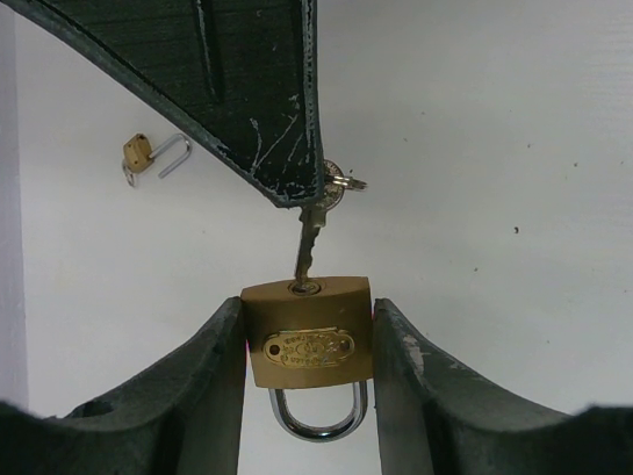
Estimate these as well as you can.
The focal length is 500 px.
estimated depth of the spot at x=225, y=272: 45.0 cm
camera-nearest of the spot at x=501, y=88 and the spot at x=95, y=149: The spot at x=501, y=88
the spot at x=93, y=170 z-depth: 54.8 cm
